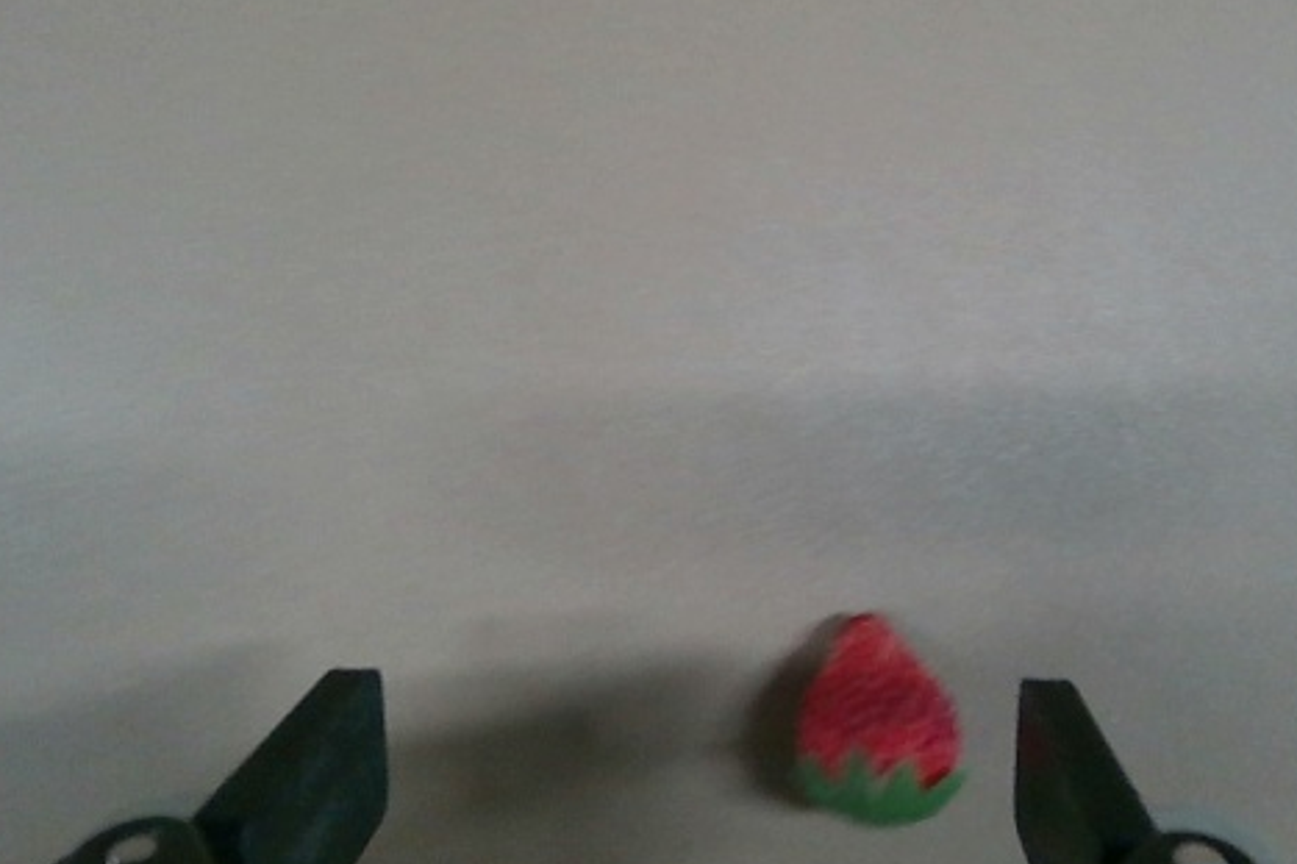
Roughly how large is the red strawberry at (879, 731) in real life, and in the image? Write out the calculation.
True size ≈ 3.7 cm
Endpoints: (879, 618), (879, 823)
Size in pixels = 823 − 618 = 205 px
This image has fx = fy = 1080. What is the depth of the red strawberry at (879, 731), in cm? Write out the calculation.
Distance = focal length × true size / size in pixels = 1080 × 3.7 / 205 = 19.5 cm
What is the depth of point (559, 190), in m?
0.21
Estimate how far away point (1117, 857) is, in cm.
11.2
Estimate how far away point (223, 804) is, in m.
0.12
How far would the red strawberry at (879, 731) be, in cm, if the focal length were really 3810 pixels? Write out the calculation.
Distance = focal length × true size / size in pixels = 3810 × 3.7 / 205 = 68.8 cm
